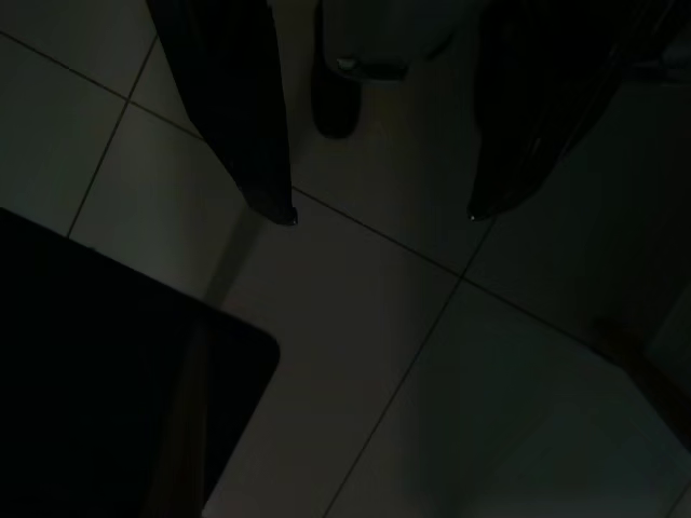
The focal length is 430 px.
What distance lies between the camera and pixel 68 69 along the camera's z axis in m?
0.631

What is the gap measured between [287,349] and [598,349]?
1.800 ft

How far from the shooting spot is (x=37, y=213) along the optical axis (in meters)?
0.671

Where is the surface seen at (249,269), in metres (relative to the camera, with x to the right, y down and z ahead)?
(-0.154, 0.007, 0.697)

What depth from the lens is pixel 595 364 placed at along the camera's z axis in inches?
30.17

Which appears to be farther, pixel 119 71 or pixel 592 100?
pixel 119 71

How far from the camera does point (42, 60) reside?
62.9 centimetres

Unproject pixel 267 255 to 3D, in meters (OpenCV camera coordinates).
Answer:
(-0.126, -0.015, 0.693)

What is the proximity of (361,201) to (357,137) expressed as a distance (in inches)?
3.79

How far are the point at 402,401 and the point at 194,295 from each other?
40.3 centimetres

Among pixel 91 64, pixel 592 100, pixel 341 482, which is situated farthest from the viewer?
pixel 341 482

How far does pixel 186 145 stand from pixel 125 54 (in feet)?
0.498

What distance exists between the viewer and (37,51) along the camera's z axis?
0.626 m

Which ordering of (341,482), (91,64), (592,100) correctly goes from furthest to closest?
(341,482)
(91,64)
(592,100)

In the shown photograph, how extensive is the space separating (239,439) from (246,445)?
0.017 metres

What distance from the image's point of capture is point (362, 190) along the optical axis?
0.674 meters

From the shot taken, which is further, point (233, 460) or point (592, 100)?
point (233, 460)

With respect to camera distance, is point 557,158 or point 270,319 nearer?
point 557,158

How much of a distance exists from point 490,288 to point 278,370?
388 mm

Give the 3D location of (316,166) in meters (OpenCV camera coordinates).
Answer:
(-0.044, -0.151, 0.663)

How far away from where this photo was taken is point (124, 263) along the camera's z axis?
0.691 metres

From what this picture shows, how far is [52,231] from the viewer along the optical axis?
0.680m

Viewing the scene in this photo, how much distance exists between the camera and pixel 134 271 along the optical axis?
2.249 feet
